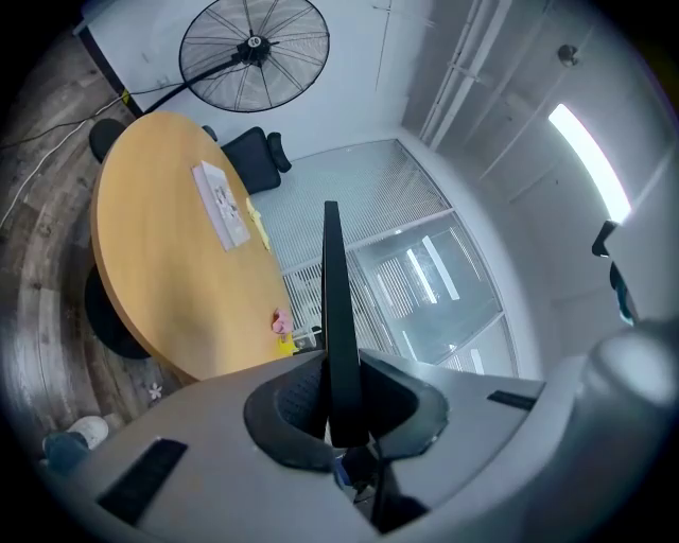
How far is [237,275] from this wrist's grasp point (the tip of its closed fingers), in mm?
458

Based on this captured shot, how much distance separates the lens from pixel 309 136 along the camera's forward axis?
124.6 centimetres

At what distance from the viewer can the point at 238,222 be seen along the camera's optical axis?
0.480 m

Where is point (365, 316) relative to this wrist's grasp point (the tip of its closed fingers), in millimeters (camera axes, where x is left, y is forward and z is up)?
(-170, 979, -270)

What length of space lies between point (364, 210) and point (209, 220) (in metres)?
1.110

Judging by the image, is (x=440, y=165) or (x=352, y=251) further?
(x=440, y=165)

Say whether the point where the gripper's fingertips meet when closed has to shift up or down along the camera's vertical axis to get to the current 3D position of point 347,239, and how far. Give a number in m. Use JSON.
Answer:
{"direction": "up", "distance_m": 0.289}

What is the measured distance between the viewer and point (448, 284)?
116.0 centimetres

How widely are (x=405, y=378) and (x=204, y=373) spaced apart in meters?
0.295

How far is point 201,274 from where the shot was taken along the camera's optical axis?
275 mm

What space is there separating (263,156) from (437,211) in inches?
61.54

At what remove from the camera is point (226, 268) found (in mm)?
386

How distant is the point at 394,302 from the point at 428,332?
35.9 centimetres

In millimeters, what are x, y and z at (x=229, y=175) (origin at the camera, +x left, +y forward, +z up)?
(504, 583, 435)

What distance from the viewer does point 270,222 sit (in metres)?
1.188

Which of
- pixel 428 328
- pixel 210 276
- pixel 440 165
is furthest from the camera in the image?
pixel 440 165

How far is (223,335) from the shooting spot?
276 millimetres

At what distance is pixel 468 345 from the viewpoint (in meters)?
1.035

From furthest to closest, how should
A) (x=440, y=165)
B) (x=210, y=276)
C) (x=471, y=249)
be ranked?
(x=440, y=165)
(x=471, y=249)
(x=210, y=276)

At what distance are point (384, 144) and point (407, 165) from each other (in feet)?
1.273

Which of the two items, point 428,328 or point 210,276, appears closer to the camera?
point 210,276

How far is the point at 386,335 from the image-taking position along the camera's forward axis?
1063mm

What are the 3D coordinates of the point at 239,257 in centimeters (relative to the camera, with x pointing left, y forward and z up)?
(34.1, 49.0, 4.5)

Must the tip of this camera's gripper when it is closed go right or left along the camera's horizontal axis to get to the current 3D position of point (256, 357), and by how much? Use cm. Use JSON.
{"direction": "left", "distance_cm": 22.6}

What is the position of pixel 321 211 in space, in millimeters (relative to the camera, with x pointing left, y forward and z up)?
(144, 1230, 472)

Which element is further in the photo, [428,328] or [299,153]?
[299,153]

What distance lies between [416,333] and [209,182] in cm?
137.3
